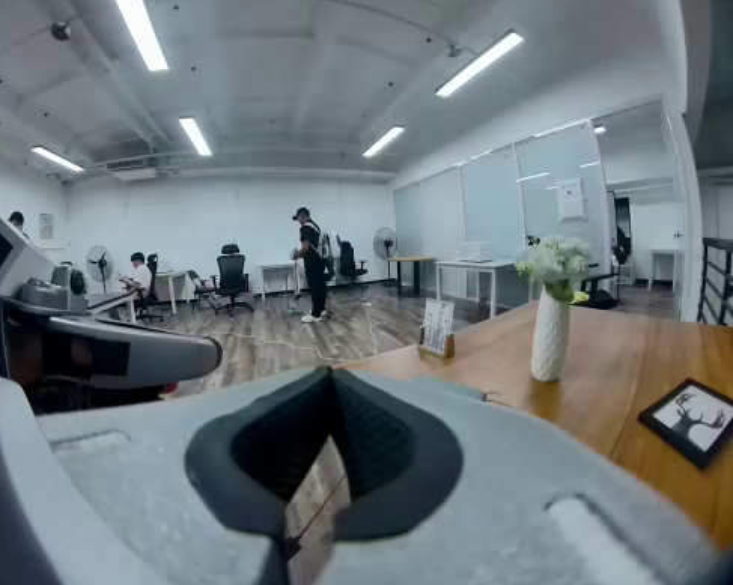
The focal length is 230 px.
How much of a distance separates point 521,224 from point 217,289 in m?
5.14

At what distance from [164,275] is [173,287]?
2.199 ft

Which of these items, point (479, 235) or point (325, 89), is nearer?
point (325, 89)

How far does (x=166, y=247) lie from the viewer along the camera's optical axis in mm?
3702

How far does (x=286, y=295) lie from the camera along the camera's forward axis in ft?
15.99

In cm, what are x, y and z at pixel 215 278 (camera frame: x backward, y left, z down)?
(-369.2, 281.4, -18.5)

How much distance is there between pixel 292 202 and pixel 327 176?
110.5 cm

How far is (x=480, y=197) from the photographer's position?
357.7 centimetres

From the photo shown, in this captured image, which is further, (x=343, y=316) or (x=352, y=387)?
(x=343, y=316)

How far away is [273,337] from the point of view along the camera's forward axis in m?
2.70

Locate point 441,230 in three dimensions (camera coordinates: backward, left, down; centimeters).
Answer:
(-448.3, -155.7, -121.7)

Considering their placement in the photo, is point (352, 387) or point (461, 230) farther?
point (461, 230)

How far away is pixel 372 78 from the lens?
102.14 inches

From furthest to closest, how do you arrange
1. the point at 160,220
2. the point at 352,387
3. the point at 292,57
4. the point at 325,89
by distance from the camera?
the point at 160,220 → the point at 325,89 → the point at 292,57 → the point at 352,387

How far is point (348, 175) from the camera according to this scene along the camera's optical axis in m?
5.14

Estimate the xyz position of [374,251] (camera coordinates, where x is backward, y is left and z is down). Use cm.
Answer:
(-575.7, -20.6, -103.1)

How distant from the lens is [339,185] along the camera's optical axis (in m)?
5.19

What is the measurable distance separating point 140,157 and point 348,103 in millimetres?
4220

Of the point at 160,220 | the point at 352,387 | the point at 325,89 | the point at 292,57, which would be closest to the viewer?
the point at 352,387

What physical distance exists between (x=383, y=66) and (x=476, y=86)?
1.47 m

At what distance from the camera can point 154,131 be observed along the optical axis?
2.46 metres

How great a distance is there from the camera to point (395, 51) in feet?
6.79

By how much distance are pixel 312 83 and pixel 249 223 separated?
10.304 feet
